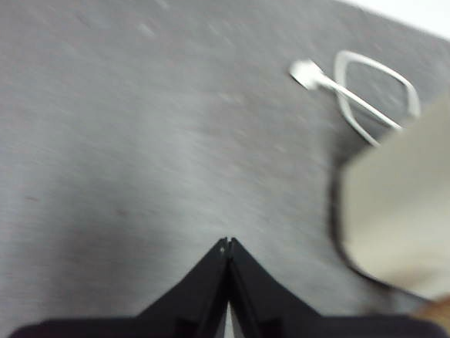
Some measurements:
Would a 10 centimeters advance of the TCP along its approach vector fall short of the toaster located at (407, 216)?
Yes.
In order to align with the toaster located at (407, 216), should the arm translate left or right?
right
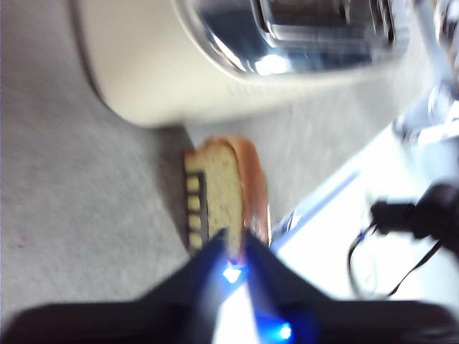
Would a 16 centimeters advance of the TCP along its approach vector fall short of the bread located at (223, 186)?
No.
